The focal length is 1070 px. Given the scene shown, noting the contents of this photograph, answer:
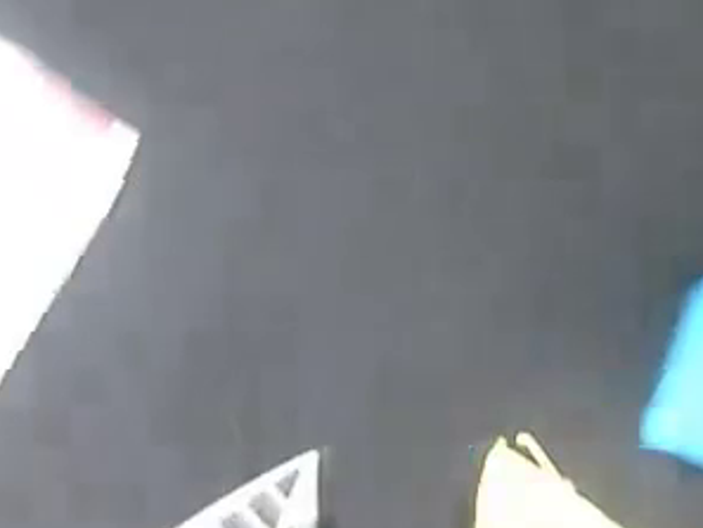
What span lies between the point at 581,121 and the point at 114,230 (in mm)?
88

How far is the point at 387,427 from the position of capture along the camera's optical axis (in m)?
0.208

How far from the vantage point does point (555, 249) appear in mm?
198

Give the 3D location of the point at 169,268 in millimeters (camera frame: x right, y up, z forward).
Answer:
(-34, -1, 205)

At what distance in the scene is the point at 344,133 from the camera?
7.76 inches

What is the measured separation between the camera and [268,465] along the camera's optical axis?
0.695 feet

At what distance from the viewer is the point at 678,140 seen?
0.632ft

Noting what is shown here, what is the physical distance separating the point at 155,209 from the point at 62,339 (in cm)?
3.2

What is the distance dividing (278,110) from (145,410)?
0.064m

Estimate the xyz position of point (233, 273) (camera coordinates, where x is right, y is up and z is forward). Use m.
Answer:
(-0.022, -0.002, 0.204)

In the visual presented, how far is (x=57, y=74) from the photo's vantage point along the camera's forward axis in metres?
0.199

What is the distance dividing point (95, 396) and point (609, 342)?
0.328 feet

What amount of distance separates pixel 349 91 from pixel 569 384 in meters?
0.069

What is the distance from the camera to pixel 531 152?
0.640 ft

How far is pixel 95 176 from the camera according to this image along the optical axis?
7.98 inches

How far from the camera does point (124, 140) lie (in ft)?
0.659

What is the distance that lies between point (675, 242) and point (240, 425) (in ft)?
0.295

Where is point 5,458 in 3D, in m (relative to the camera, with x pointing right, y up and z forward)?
(-0.069, -0.039, 0.216)
